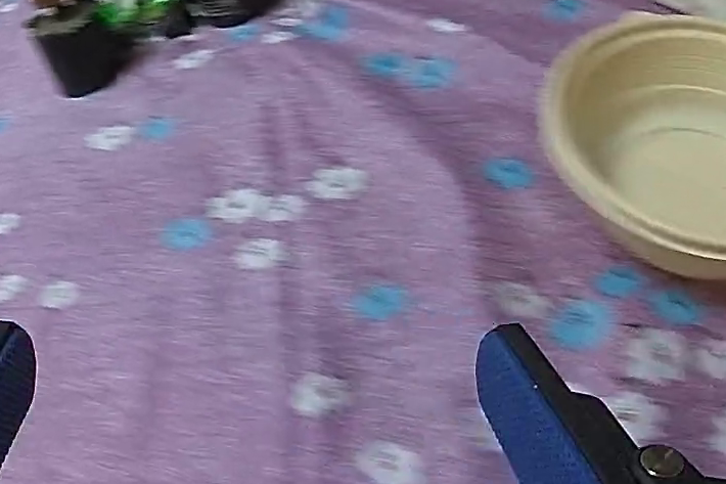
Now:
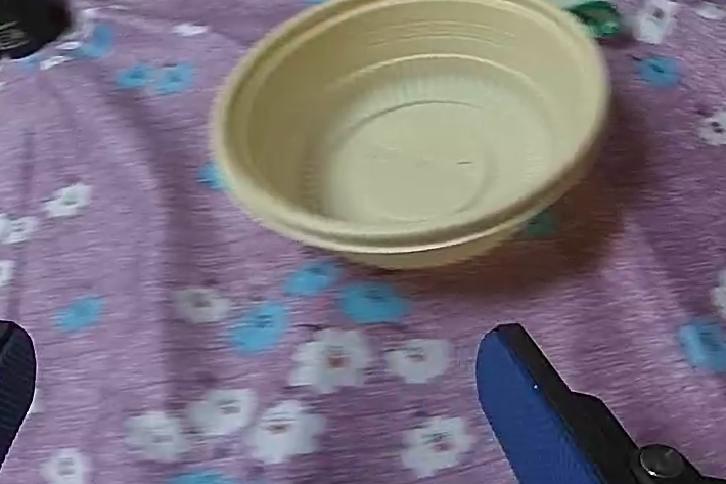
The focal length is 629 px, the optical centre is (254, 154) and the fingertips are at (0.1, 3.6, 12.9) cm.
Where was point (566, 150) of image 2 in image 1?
out of view
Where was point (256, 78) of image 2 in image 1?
[575, 84]
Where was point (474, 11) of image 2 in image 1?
out of view
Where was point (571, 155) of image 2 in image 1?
out of view
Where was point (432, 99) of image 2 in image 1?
[694, 127]
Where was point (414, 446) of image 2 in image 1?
[724, 432]
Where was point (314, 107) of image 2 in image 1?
[600, 119]
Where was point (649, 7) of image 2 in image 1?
out of view
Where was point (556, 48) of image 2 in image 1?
out of view
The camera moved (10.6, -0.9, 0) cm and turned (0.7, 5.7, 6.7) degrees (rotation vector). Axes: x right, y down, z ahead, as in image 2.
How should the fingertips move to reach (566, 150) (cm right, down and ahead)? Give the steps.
Same point in image 1: out of view, so can't triangulate
Depth ≈ 17.3 cm
Right of the camera ≈ 9.4 cm
Down from the camera ≈ -0.1 cm
From the fingertips = (right, down, depth) - fingertips = (9.4, -0.1, 17.3) - (0.1, 3.6, 12.9) = (9.3, -3.7, 4.4) cm
Between the fingers? no
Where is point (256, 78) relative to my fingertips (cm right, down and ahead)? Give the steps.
Same point in image 1: (575, 84)
Lens distortion: too large to triangulate
Depth ≈ 26.0 cm
Right of the camera = (x - centre x) × depth / focal length = (256 - 254) × 26.0 / 629 = 0.1 cm
Down from the camera = (y - centre y) × depth / focal length = (78 - 154) × 26.0 / 629 = -3.1 cm
From the fingertips = (right, down, depth) - fingertips = (0.1, -3.1, 26.0) - (0.1, 3.6, 12.9) = (0.0, -6.7, 13.1) cm
Between the fingers? no
